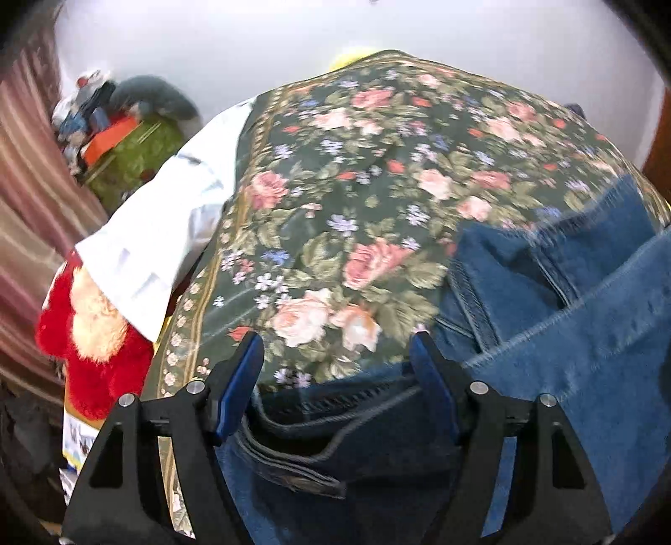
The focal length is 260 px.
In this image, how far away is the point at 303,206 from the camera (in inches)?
10.18

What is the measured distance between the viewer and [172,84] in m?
0.844

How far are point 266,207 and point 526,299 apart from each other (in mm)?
250

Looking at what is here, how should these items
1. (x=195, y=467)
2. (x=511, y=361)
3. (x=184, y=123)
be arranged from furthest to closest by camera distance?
(x=184, y=123) > (x=511, y=361) > (x=195, y=467)

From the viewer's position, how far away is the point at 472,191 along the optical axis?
0.791 ft

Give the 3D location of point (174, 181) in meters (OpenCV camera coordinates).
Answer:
(-0.261, -0.142, 0.333)

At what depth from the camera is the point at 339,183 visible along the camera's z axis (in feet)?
0.884

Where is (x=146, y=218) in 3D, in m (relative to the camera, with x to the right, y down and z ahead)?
(-0.273, -0.075, 0.288)

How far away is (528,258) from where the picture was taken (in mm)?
121

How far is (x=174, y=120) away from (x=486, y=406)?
1.575m

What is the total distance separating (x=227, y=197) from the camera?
33.0 centimetres

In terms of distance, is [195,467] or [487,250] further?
[487,250]

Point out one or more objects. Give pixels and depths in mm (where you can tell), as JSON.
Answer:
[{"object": "jeans", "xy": [587, 335]}, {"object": "floral bedspread", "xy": [357, 188], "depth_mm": 266}]

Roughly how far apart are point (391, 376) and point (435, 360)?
0.263 ft

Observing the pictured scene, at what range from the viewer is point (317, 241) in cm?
24.1

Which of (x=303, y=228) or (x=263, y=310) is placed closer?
(x=263, y=310)

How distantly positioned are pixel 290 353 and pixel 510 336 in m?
0.145

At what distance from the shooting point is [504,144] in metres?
0.278
